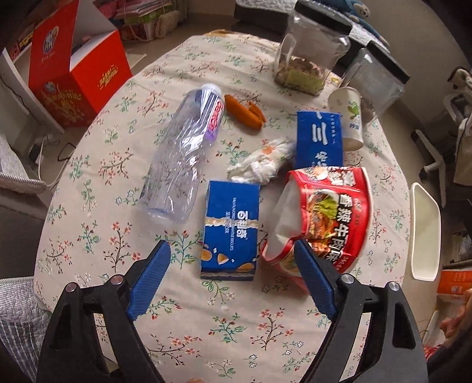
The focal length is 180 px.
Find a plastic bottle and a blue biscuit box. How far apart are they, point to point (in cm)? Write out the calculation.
Plastic bottle: pixel (174, 174), depth ≈ 15.7 cm
Blue biscuit box: pixel (230, 238), depth ≈ 17.6 cm
Offset in the image plane ≈ 7.9 cm
Depth offset = 17.6 − 15.7 = 1.9 cm
Straight-line distance = √(offset in the image plane² + depth offset²) = √(7.9² + 1.9²) = 8.1 cm
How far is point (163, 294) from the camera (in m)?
0.168
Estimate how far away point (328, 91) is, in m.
0.290
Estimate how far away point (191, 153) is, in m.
0.167
